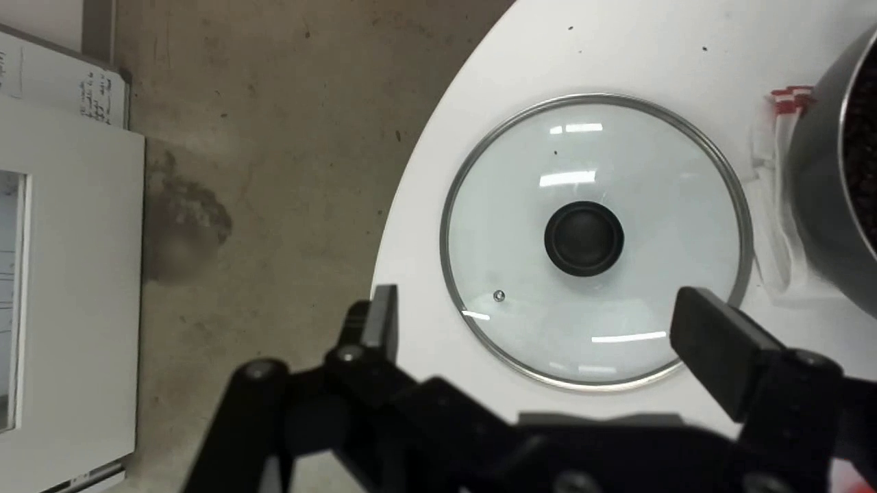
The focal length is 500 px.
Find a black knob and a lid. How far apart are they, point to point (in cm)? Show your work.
Black knob: at (583, 239), depth ≈ 38.3 cm
Lid: at (636, 253), depth ≈ 41.9 cm
Difference across the image ≈ 5.6 cm
Depth difference = 41.9 − 38.3 = 3.6 cm
Distance = √(difference across the image² + depth difference²) = √(5.6² + 3.6²) = 6.7 cm
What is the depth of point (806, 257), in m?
0.354
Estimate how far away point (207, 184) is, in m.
1.476
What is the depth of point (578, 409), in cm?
43.0
